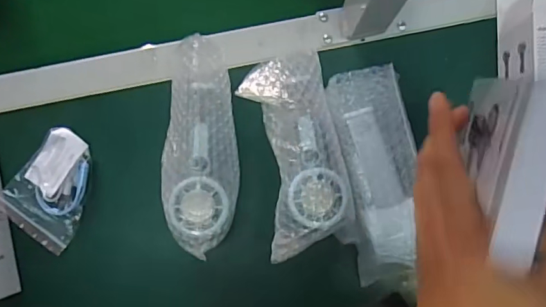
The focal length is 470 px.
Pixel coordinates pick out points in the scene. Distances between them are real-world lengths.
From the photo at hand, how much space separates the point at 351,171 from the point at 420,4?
8.18 inches

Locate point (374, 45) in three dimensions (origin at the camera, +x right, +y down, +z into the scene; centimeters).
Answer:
(11.3, -11.9, 52.2)

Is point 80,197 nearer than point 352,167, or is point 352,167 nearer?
point 352,167

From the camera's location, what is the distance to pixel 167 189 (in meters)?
0.453

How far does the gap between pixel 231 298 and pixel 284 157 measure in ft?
0.773

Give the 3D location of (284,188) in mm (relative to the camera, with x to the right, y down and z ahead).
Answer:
(11, 33, 450)

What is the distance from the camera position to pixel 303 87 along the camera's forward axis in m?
0.451

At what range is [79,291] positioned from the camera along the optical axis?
0.518 metres

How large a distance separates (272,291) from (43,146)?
32.3 centimetres

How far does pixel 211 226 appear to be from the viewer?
44.3 cm

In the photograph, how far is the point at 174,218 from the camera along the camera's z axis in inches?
17.59

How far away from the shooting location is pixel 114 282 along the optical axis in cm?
53.0

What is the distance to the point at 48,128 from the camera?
1.682 ft

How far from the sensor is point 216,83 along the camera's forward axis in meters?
0.454

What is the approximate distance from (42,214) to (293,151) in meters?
0.288

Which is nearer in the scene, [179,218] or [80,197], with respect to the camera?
[179,218]

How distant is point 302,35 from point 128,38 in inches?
9.78

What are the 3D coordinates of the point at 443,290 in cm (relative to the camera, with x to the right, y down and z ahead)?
(10.8, 8.7, 29.8)

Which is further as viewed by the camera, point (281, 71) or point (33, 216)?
point (33, 216)

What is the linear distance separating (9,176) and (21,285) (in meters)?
0.119

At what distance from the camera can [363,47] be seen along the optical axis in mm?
523
